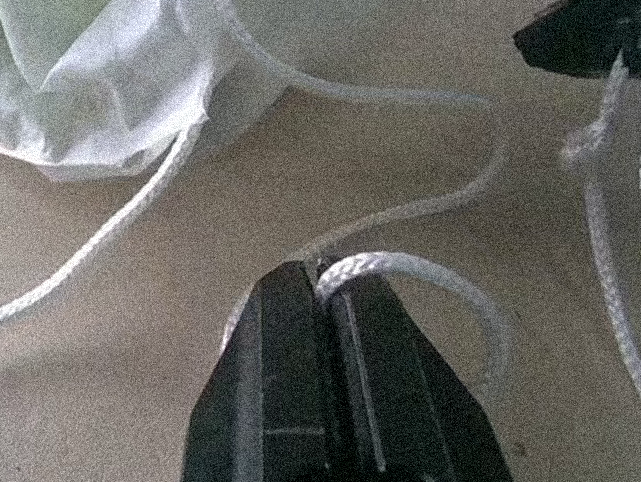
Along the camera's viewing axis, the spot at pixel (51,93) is 12 centimeters out.
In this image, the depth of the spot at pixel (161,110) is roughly 11 centimeters.
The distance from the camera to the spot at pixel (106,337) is 11 centimeters.
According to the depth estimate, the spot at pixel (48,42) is 12 centimeters from the camera.
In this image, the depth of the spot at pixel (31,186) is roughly 13 centimeters.
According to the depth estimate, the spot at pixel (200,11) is 10 centimeters from the camera.
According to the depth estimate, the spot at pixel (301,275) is 10 centimeters from the camera.
